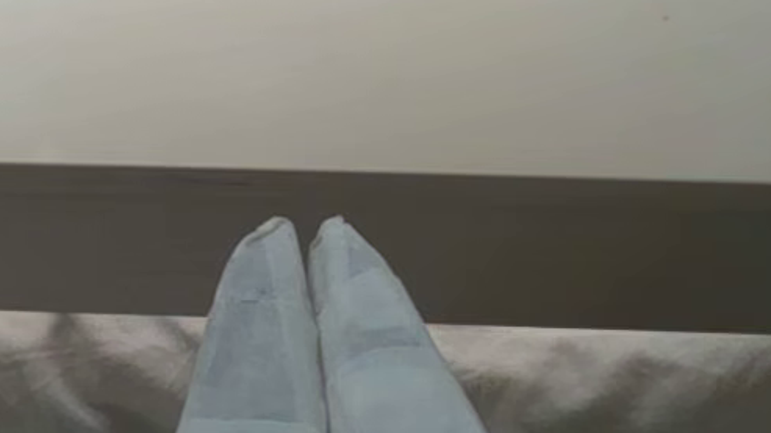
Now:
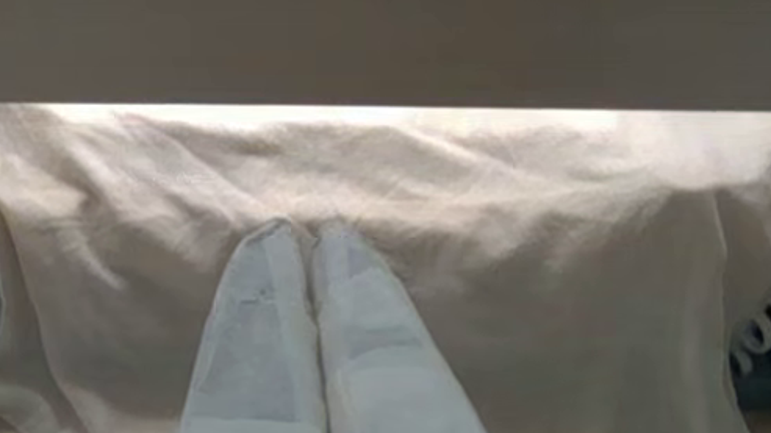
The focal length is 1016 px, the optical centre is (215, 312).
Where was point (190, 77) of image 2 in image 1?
[183, 297]
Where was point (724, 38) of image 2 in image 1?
out of view
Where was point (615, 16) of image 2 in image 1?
out of view
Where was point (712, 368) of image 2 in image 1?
out of view
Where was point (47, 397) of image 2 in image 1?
out of view
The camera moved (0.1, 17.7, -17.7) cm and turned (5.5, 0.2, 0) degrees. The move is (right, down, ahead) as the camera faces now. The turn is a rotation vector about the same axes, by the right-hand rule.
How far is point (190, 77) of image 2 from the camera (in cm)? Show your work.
Match in image 1: (183, 297)
Lens distortion: small
With the camera's turn undone = (183, 297) rotated by (-5.5, -0.2, 0) degrees = (179, 395)
Disparity in y = 395 − 77 = 318 px
Pixels from centre = 395 − 312 = 83 px
Depth = (focal length × move down − pixels from centre × move ahead) ÷ disparity = (1016 × 17.7 − 83 × (-17.7)) ÷ 318 = (17983.2 − (-1469.1)) ÷ 318 = 19452.3 ÷ 318 = 61.2 cm
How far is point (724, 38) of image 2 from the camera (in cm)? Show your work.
Match in image 1: out of view, so can't triangulate
Estimated depth ≈ 56.5 cm
